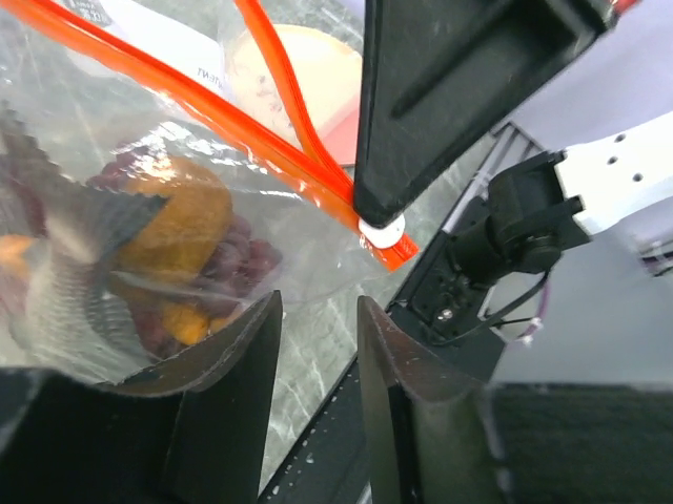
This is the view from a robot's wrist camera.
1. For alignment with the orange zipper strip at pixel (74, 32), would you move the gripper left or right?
left
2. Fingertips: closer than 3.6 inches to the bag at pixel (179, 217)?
yep
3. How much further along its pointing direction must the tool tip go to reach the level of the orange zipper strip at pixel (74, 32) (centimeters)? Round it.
4
